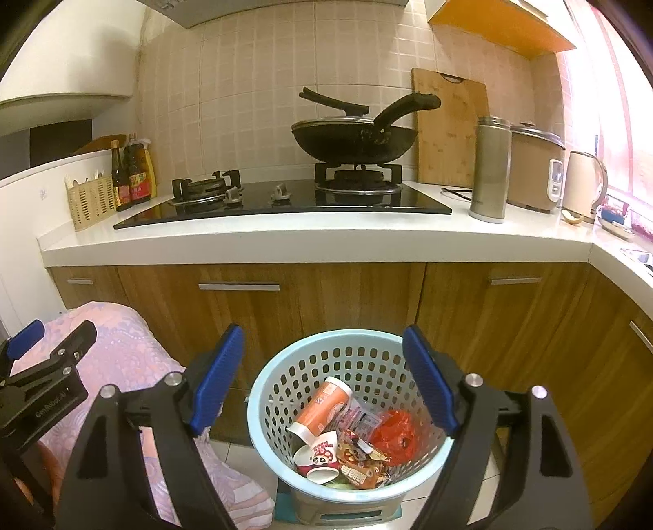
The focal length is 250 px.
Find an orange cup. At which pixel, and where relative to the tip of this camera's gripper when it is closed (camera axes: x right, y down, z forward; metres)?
(320, 410), offset (-0.008, 0.183, 0.208)

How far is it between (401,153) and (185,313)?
0.580 m

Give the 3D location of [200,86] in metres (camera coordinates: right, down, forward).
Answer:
(-0.484, -0.696, 0.694)

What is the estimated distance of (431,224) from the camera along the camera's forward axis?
1.144 feet

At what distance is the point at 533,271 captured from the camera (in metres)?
0.365

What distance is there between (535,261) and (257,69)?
1005mm

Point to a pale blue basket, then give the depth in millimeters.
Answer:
(261, 391), 288 millimeters

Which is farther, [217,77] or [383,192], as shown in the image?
[217,77]

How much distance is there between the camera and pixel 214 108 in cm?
74.2

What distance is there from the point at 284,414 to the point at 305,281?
21.8cm

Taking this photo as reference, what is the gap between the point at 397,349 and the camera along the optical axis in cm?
36.8

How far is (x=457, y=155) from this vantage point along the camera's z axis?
2.436 ft

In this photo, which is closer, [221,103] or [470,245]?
[470,245]

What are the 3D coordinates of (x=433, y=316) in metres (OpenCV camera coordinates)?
(0.193, 0.090, 0.415)

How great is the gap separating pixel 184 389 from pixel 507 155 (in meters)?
0.492

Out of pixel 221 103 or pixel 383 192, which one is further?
pixel 221 103

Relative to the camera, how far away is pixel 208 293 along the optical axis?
0.405 m

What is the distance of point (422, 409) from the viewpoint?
0.326 meters

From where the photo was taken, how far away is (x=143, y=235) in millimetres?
362
